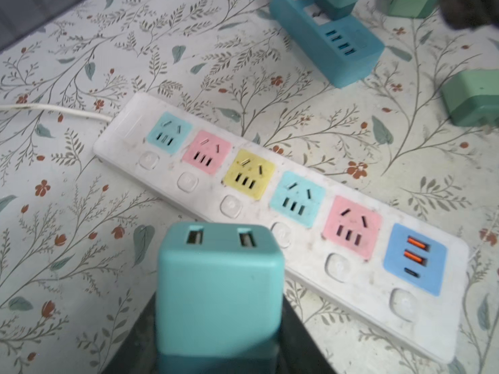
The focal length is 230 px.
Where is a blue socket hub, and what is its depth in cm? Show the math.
Pixel: (171, 130)
Edges: (160, 147), (178, 117)
Apparent size = √((178 - 160)² + (147 - 117)²) = 35 px
True size ≈ 3.3 cm
Depth = focal length · true size / apparent size = 230 · 3.3 / 35 = 21.7 cm
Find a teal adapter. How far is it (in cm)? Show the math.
Pixel: (221, 267)
Edges: (156, 295), (282, 301)
Apparent size = √((282 - 156)² + (301 - 295)²) = 126 px
True size ≈ 3.8 cm
Depth = focal length · true size / apparent size = 230 · 3.8 / 126 = 6.9 cm
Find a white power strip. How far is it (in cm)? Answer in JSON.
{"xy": [369, 256], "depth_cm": 15.7}
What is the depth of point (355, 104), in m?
0.243
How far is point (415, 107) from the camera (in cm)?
23.5
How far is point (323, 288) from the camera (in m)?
0.152
